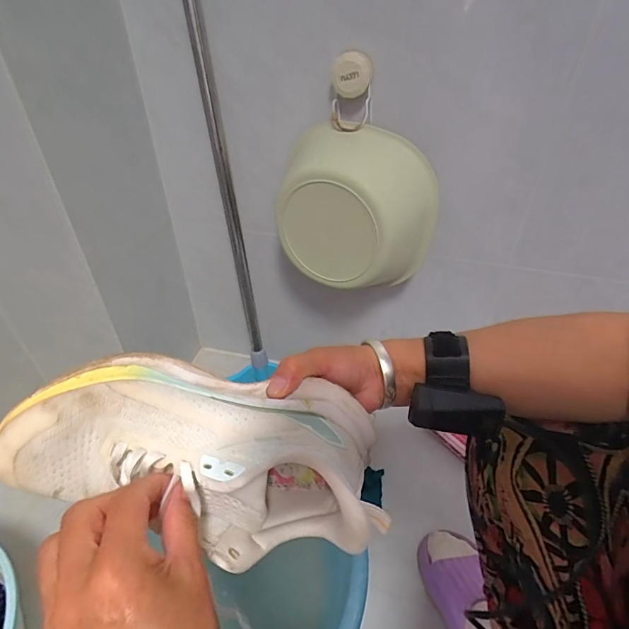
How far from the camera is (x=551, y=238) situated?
682mm

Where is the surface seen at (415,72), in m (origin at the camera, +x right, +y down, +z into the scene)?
(0.145, -0.349, 0.583)

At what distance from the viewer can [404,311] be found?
0.834 m

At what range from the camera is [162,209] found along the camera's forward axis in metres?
0.810

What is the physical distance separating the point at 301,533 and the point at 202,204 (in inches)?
27.05

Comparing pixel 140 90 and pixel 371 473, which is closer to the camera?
pixel 140 90

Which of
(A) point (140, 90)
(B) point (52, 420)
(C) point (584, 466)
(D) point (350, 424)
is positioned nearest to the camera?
(B) point (52, 420)

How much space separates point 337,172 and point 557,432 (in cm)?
41.9

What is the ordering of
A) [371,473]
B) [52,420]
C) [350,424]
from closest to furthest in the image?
[52,420]
[350,424]
[371,473]

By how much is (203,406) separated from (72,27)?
2.014 feet

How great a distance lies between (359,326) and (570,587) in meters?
0.615

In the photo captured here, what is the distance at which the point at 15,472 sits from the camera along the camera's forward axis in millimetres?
253

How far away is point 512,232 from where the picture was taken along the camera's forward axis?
69.2 centimetres

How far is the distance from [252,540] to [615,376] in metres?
0.298

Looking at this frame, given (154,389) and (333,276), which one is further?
(333,276)

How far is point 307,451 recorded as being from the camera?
25.7 centimetres

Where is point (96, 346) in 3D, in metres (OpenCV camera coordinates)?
(-0.420, 0.062, 0.778)

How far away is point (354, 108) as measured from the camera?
61.9cm

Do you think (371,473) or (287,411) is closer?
(287,411)

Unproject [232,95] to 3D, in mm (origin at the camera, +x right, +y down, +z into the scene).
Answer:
(-137, -368, 678)

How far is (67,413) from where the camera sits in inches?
10.02

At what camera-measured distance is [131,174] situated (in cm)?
72.2

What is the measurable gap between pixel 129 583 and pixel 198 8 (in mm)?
679
